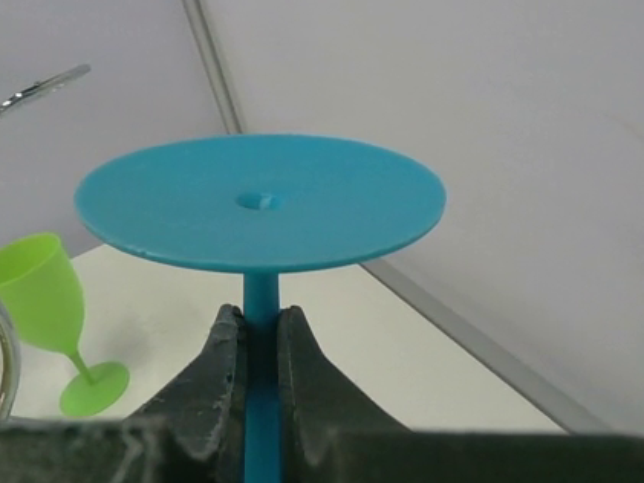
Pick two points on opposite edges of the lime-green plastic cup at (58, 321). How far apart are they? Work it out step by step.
Actual size ≈ 18.2 cm
Opposite edges: (11, 244), (109, 404)
Size in the image = √((109 - 11)² + (404 - 244)²) = 188 px
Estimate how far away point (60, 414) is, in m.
0.590
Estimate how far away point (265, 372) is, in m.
0.127
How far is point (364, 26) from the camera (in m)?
0.498
